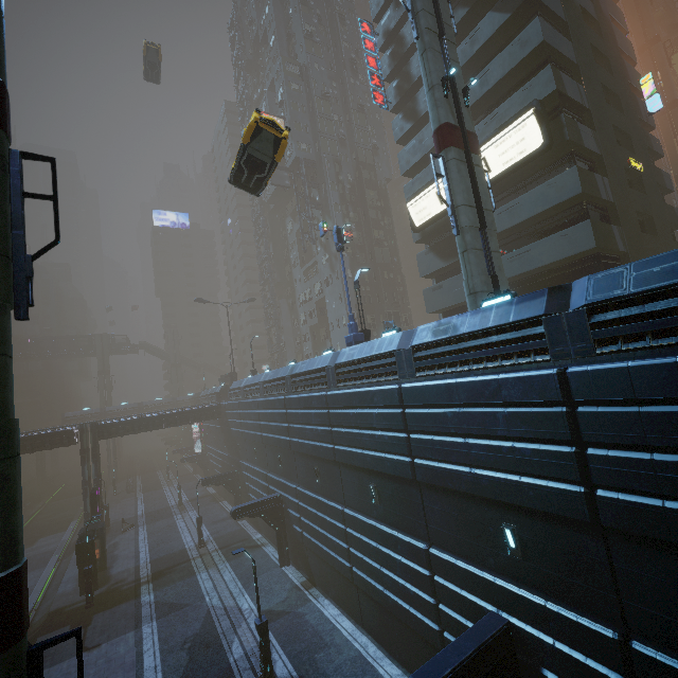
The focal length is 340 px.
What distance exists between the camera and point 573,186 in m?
17.9

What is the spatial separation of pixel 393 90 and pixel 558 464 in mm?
31641

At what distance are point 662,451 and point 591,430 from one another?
46.8 inches

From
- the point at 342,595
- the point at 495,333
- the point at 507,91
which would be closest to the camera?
the point at 495,333

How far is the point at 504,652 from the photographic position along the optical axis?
9492 mm

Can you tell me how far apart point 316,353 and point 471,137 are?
38.9 m

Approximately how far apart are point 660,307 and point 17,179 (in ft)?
42.9

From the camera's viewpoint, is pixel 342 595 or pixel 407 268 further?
pixel 407 268

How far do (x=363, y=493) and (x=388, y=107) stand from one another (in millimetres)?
29741

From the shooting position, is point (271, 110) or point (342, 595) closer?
point (342, 595)

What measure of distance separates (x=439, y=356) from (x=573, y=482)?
5316 mm

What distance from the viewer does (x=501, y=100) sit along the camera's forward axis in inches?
877

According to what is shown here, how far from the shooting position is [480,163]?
1470 cm

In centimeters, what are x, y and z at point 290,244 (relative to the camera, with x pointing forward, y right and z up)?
(5475, -778, 1531)

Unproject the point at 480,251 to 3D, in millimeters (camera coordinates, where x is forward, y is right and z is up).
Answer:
(13602, 5674, 3507)

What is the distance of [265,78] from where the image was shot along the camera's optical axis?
55000 mm

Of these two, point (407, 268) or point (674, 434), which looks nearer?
point (674, 434)

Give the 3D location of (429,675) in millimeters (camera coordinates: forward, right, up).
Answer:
(8398, 2244, -8333)

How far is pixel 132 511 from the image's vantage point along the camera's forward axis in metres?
43.4

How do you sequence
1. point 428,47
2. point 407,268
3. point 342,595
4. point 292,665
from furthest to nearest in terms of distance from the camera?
1. point 407,268
2. point 342,595
3. point 292,665
4. point 428,47

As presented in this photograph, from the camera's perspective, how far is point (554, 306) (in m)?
8.92

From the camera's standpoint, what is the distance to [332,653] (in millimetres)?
15852

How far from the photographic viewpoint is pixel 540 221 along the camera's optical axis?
20.6m
